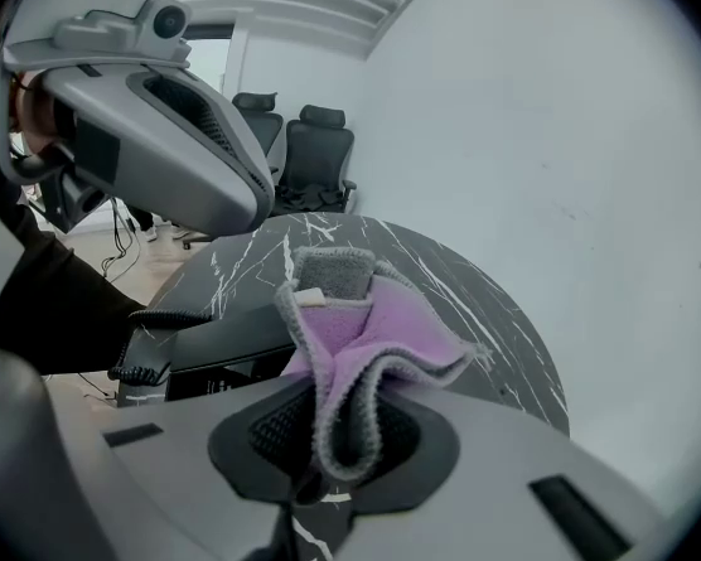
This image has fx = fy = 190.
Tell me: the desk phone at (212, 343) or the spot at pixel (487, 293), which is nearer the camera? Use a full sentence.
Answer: From the camera's viewpoint, the closer of the desk phone at (212, 343) and the spot at pixel (487, 293) is the desk phone at (212, 343).
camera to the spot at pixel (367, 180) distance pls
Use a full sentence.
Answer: Along the camera's viewing axis, the spot at pixel (367, 180) is 47.3 inches out.
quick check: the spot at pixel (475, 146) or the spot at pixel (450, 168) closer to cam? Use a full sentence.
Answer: Between the spot at pixel (475, 146) and the spot at pixel (450, 168), the one that comes first in depth is the spot at pixel (475, 146).
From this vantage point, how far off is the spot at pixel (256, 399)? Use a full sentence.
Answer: The spot at pixel (256, 399) lies at roughly 2.5 inches from the camera.
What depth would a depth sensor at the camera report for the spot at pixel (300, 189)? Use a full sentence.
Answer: The picture puts the spot at pixel (300, 189) at a depth of 50.5 inches.
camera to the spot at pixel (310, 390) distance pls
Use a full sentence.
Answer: Measured from the camera, the spot at pixel (310, 390) is 3.2 inches away.
